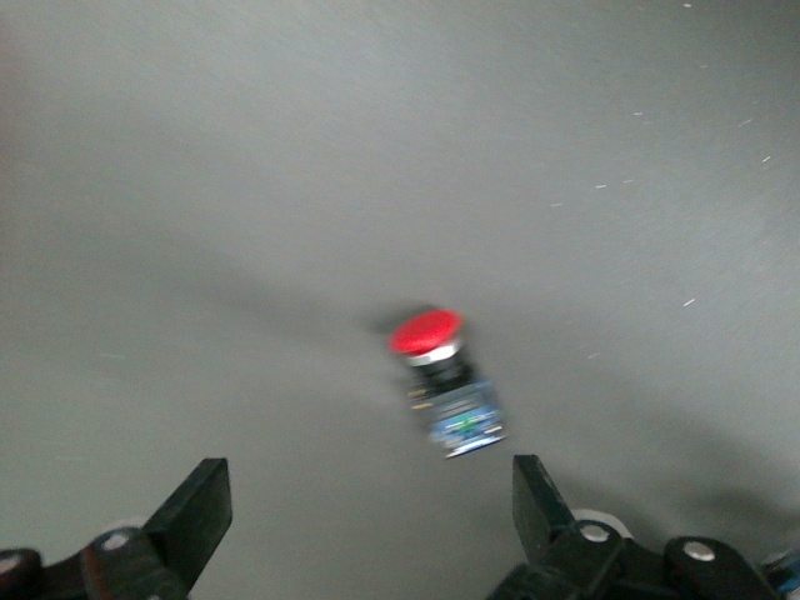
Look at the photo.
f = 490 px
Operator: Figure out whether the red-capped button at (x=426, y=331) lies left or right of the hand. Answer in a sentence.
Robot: To grasp the red-capped button at (x=426, y=331), the jaws have to slide right.
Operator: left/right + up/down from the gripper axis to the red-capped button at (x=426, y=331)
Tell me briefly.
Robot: Move 2.2 centimeters right and 4.0 centimeters up.
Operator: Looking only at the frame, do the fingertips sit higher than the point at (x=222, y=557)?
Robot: Yes.
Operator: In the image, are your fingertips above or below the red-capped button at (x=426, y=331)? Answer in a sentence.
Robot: In the image, the fingertips are below the red-capped button at (x=426, y=331).
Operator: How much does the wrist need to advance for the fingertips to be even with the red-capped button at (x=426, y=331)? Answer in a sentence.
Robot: The approach-axis offset between the TCP and the red-capped button at (x=426, y=331) is 9.7 centimeters.
